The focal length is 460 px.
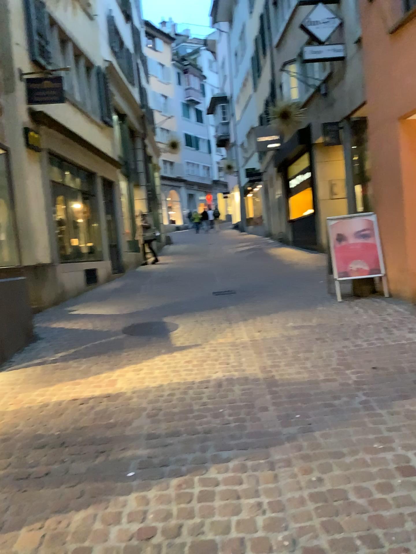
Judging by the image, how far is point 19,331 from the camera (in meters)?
4.84

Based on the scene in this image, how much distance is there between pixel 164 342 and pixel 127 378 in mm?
1097

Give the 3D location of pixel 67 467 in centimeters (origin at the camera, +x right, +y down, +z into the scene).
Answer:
(-78, 109, 255)

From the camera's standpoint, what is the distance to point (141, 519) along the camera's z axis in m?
2.06

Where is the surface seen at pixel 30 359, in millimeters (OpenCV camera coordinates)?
(-1734, 868, 4512)

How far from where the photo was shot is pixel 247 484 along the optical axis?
226 cm

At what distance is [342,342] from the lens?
4.40 meters

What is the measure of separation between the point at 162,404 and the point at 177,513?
1.24m

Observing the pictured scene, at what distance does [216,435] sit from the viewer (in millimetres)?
2801

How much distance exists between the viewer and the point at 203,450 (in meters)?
2.63

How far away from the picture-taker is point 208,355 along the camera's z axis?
4.41 m

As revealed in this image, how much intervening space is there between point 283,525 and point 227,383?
171 centimetres

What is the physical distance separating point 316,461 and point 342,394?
2.96ft

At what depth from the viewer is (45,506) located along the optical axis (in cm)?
221

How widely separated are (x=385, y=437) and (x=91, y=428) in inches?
71.5

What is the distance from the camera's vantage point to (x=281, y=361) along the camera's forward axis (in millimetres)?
4055

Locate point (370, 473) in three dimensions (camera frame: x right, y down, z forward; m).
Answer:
(0.80, 1.00, 2.26)
